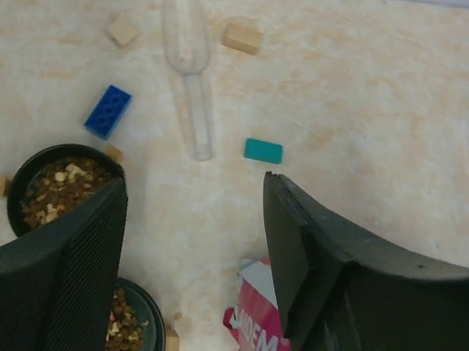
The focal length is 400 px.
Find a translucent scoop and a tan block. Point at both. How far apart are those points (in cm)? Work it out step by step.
Translucent scoop: at (186, 37), depth: about 56.8 cm
Tan block: at (242, 39), depth: about 56.1 cm
Offset across the image: about 8.1 cm
Depth offset = 56.8 - 56.1 = 0.7 cm
Distance = sqrt(offset across the image^2 + depth offset^2) = sqrt(8.1^2 + 0.7^2) = 8.1 cm
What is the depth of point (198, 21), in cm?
58.4
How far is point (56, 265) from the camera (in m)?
0.07
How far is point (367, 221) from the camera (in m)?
0.54
